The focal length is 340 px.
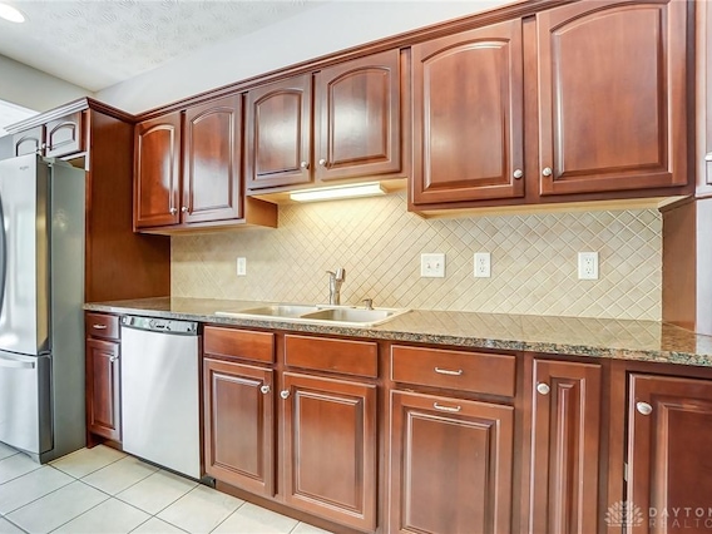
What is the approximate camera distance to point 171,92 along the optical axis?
2769 mm

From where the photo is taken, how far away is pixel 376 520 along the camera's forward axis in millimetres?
1395

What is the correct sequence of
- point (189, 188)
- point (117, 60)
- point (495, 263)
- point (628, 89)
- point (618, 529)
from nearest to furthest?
1. point (618, 529)
2. point (628, 89)
3. point (495, 263)
4. point (189, 188)
5. point (117, 60)

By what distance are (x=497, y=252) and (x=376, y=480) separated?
121 cm

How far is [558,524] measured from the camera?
44.6 inches

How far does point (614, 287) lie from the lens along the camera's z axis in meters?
1.61

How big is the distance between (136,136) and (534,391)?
2897 millimetres

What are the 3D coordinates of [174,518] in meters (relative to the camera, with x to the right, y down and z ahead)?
(-0.85, 1.17, 1.57)

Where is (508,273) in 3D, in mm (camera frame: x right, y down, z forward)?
(774, 35, 1786)

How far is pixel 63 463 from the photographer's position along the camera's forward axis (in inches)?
79.3

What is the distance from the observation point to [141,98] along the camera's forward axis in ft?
9.58

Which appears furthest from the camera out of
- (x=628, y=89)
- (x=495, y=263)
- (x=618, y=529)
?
(x=495, y=263)

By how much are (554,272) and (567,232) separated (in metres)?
0.20

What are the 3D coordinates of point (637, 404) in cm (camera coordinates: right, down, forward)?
(84, 41, 106)

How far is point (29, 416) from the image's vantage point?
78.7 inches

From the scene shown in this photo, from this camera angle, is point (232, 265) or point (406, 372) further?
point (232, 265)

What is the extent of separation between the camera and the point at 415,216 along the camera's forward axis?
6.37 feet

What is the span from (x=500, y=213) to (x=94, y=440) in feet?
9.50

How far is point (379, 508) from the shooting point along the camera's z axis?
1.39 meters

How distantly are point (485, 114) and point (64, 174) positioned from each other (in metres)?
2.48

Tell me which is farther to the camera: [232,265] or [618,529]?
[232,265]

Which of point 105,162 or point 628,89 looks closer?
point 628,89

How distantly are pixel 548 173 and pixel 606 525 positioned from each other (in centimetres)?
122
